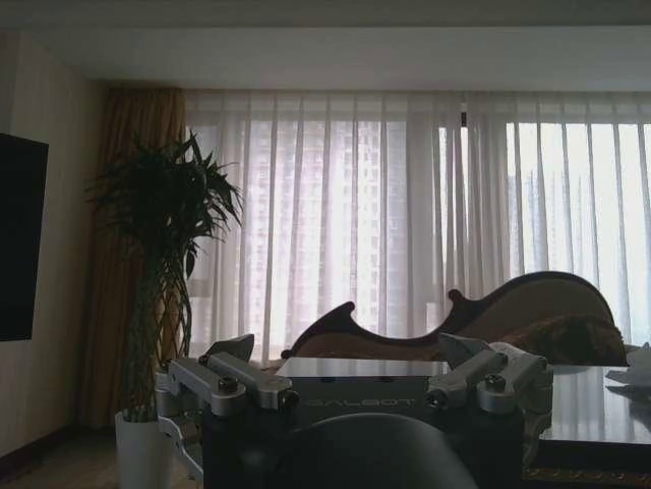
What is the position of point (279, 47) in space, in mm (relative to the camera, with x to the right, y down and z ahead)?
(-261, -1081, 2135)

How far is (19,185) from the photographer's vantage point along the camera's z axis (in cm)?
182.3

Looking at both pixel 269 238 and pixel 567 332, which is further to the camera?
pixel 269 238

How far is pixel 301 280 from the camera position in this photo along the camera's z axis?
2.71m

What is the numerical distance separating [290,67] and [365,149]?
74.9 centimetres

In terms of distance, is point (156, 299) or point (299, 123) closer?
point (156, 299)

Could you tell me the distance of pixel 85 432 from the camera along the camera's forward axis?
98.89 inches

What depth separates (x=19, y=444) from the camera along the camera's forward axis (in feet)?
6.93

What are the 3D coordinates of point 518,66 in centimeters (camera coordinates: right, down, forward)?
(109.2, -104.8, 228.5)

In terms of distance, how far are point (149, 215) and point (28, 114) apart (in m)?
0.89

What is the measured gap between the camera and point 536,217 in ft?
8.96

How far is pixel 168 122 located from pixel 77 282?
1.19m

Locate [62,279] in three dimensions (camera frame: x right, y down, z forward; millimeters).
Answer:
(-1588, 180, 2377)

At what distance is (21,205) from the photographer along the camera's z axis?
1.83 metres

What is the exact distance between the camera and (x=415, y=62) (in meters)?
2.27

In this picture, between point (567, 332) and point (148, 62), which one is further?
point (148, 62)

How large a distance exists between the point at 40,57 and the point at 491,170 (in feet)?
9.21

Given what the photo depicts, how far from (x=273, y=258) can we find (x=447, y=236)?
3.902ft

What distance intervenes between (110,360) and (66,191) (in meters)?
1.07

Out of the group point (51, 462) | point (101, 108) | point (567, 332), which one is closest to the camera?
point (567, 332)

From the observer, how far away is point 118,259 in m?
2.58

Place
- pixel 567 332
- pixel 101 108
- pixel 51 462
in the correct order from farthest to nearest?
pixel 101 108
pixel 51 462
pixel 567 332

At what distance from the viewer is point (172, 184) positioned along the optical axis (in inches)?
73.83
